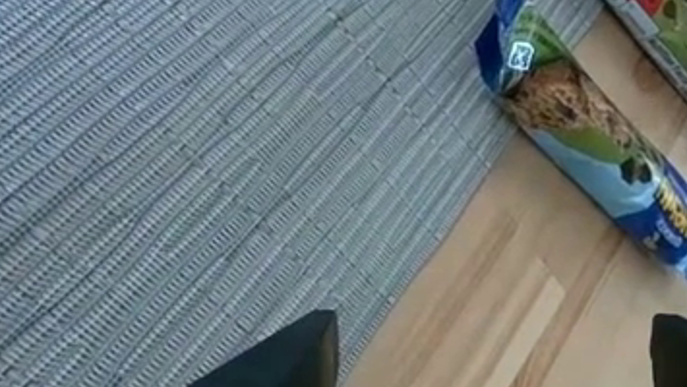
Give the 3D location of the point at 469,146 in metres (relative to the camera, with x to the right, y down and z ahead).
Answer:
(0.039, -0.015, 0.191)

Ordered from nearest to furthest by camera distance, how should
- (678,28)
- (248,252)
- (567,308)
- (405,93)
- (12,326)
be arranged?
1. (12,326)
2. (248,252)
3. (405,93)
4. (567,308)
5. (678,28)

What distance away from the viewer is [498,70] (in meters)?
0.181

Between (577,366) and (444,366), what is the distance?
0.192ft

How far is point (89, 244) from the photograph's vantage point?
0.447ft

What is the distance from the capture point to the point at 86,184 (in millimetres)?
138

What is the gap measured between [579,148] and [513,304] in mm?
55

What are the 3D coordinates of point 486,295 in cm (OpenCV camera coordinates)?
(4.4, 3.1, 18.7)

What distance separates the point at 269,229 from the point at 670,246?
0.497 feet

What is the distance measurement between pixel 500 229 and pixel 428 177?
31mm

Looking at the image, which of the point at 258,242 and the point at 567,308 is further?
the point at 567,308

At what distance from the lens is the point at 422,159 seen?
0.181 m

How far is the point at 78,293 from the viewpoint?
134 millimetres

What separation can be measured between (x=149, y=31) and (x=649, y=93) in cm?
19.1

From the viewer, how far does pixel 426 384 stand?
0.172 meters

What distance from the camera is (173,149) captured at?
0.147 metres

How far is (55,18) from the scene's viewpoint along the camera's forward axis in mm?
139

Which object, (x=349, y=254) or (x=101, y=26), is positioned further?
(x=349, y=254)

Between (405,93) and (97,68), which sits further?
(405,93)

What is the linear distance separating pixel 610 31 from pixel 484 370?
141mm

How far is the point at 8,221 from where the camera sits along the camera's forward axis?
130mm

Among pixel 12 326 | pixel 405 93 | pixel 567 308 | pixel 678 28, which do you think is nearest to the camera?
pixel 12 326

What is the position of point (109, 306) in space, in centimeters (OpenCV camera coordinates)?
(-4.7, 2.3, 13.6)
